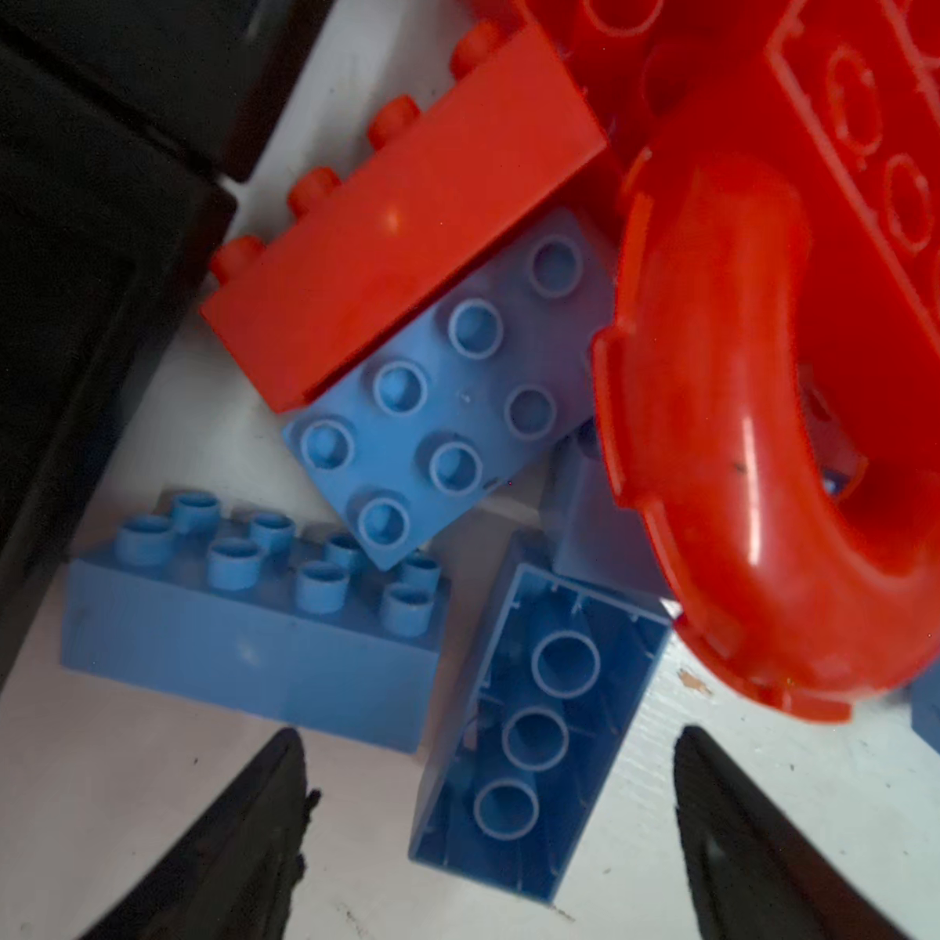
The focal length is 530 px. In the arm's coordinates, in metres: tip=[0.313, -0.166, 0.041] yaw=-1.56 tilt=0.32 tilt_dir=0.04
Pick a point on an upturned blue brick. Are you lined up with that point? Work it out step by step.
Upturned blue brick: at (536, 732)
Spot straight below the gripper: (489, 714)
Gap right in the image ~ 0.010 m
Gap up in the image ~ -0.005 m
Image right, in the arm's axes = (cos(yaw), sin(yaw)) = (cos(-1.56), sin(-1.56)) = (0.011, -1.000)
Image up, in the arm's axes = (-sin(yaw), cos(yaw)) = (1.000, 0.011)
Move = gap right * image right + gap up * image up = 0.010 * (0.011, -1.000) + (-0.005) * (1.000, 0.011) = (-0.005, -0.010) m
Target = tip + move = (0.313, -0.166) + (-0.005, -0.010) = (0.308, -0.176) m
Distance to move = sqrt((-0.005)**2 + (-0.010)**2) = 0.011 m
Lined up (within 0.02 m)? 0.011 < 0.02, so yes
